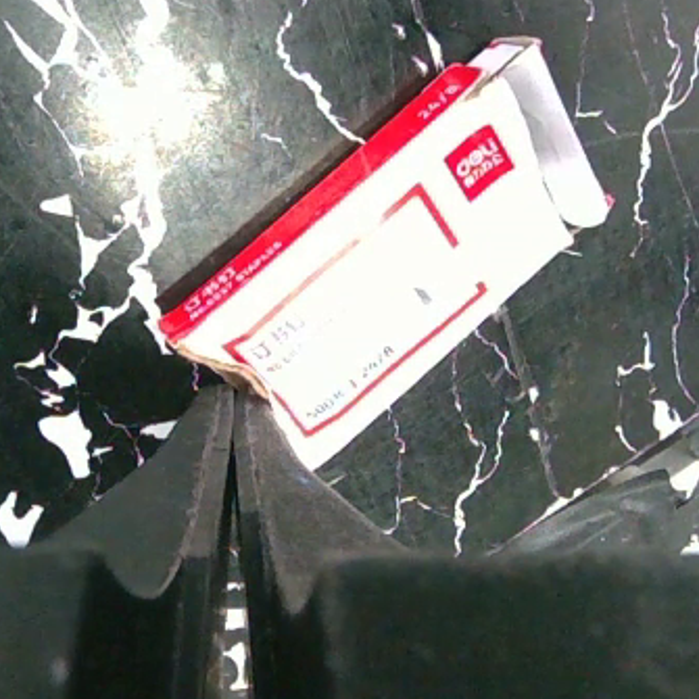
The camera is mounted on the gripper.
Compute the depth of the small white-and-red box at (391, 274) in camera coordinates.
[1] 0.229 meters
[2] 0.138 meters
[2]
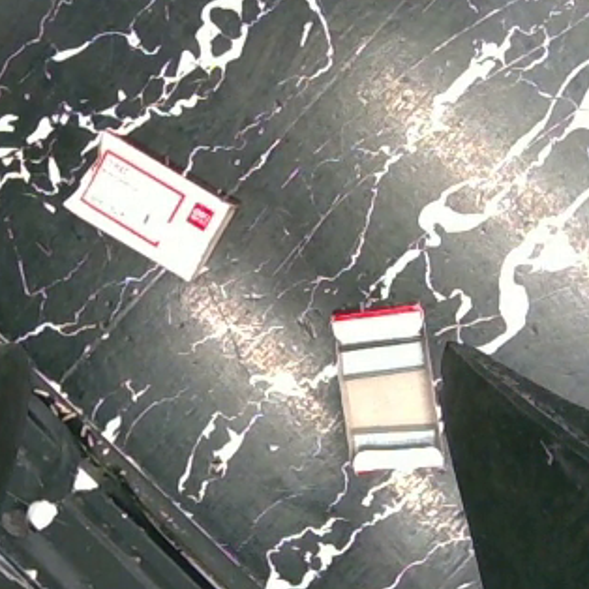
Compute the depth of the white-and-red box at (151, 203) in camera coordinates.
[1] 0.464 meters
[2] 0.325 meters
[2]
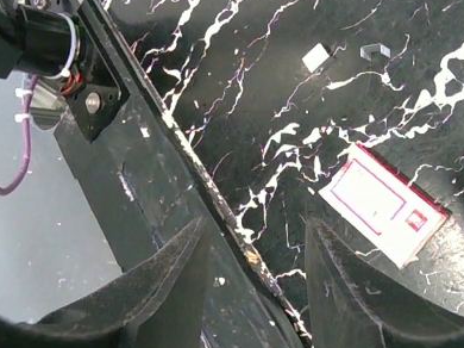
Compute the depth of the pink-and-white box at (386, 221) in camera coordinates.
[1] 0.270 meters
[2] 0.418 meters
[1]
